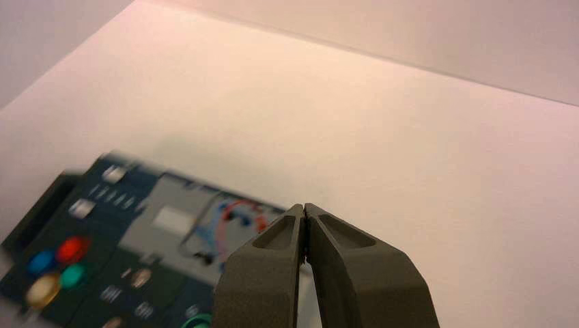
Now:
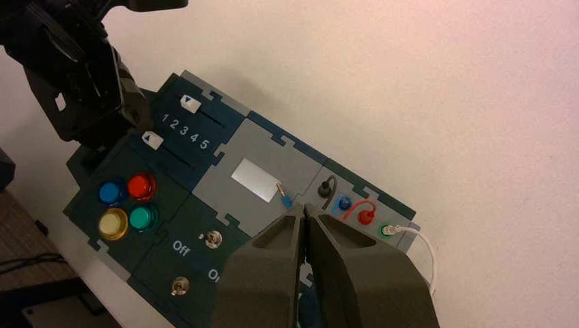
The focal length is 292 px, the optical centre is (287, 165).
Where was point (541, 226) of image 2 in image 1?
[414, 213]
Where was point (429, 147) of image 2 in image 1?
[320, 173]
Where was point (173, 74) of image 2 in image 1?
[100, 155]
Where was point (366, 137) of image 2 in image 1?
[271, 177]
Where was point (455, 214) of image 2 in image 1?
[350, 220]
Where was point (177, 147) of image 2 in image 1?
[105, 209]
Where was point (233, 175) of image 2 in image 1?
[155, 221]
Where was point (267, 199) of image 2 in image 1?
[184, 233]
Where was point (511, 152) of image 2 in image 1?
[380, 164]
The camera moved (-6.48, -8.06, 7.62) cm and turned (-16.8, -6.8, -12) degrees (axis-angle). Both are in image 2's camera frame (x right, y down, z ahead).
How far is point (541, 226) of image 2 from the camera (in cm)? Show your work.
Match in image 1: (414, 213)
Lens distortion: small
Corrected for the turn = (414, 213) rotated by (16.8, 6.8, 12) degrees = (450, 158)
Disparity in x = 450 - 541 = -91 px
Pixels from centre = 450 - 287 = 163 px
Depth = (focal length · move right - pixels from centre · move ahead) / disparity = (292 · (-6.48) - 163 · 7.62) / (-91) = (-1892.16 - 1242.06) / (-91) = -3134.22 / (-91) = 34.4 cm
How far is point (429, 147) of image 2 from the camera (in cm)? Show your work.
Match in image 1: (320, 173)
Lens distortion: small
Corrected for the turn = (320, 173) rotated by (16.8, 6.8, 12) degrees = (364, 96)
Disparity in x = 364 - 429 = -65 px
Pixels from centre = 364 - 287 = 77 px
Depth = (focal length · move right - pixels from centre · move ahead) / disparity = (292 · (-6.48) - 77 · 7.62) / (-65) = (-1892.16 - 586.74) / (-65) = -2478.9 / (-65) = 38.1 cm
